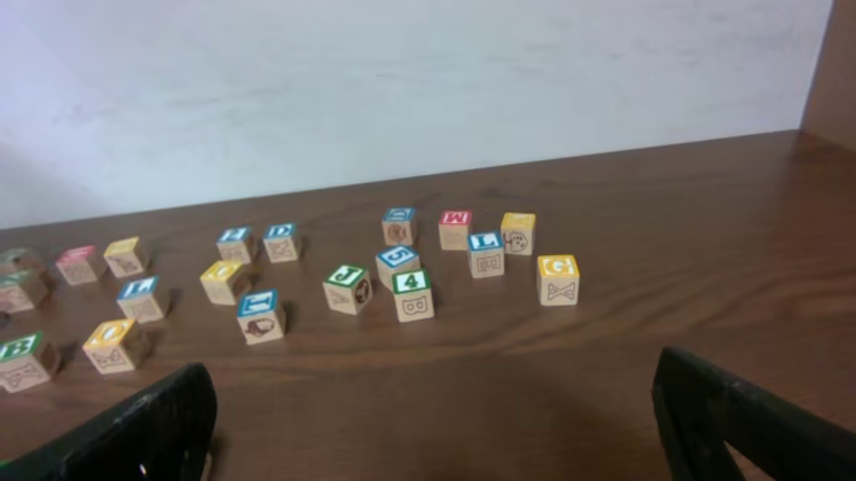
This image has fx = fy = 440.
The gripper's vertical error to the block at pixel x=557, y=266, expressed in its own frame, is 9.7 cm down.
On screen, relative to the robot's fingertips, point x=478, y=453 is lower.
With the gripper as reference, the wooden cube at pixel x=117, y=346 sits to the left.
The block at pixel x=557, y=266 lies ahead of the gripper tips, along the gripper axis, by 24.1 cm.
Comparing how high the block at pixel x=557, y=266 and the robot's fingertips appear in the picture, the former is higher.
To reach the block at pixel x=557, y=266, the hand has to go right.
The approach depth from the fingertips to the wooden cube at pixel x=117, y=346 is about 19.6 cm.
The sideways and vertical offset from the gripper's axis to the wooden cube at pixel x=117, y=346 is 24.1 cm to the left and 14.5 cm down.
